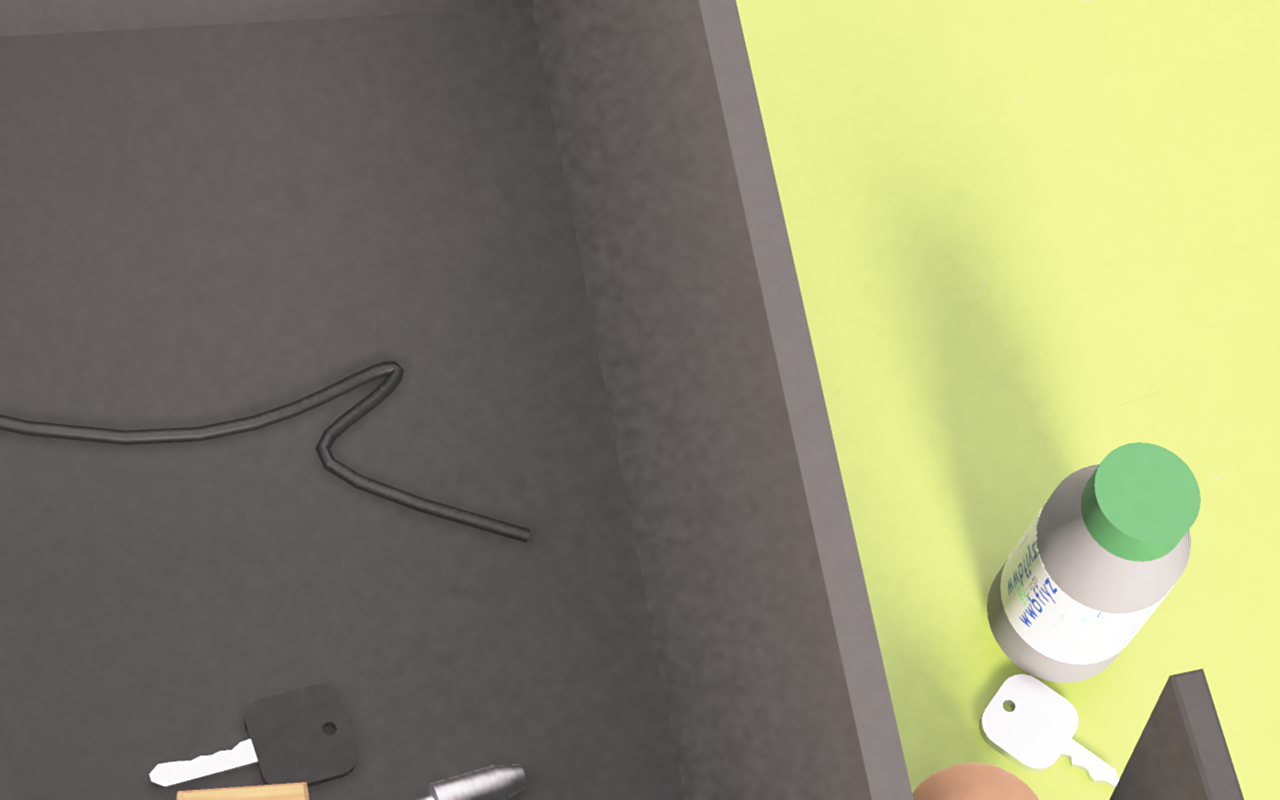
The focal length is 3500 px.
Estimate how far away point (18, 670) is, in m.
0.957
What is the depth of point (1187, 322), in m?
1.079
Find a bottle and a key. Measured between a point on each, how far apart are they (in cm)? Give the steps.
Bottle: pixel (1095, 563), depth: about 95.8 cm
Key: pixel (280, 743), depth: about 95.8 cm
Difference in the image plane: about 22.8 cm
Depth difference = 95.8 - 95.8 = 0.0 cm
Straight-line distance = sqrt(difference in the image plane^2 + depth difference^2) = sqrt(22.8^2 + 0.0^2) = 22.8 cm
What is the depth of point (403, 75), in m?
1.064
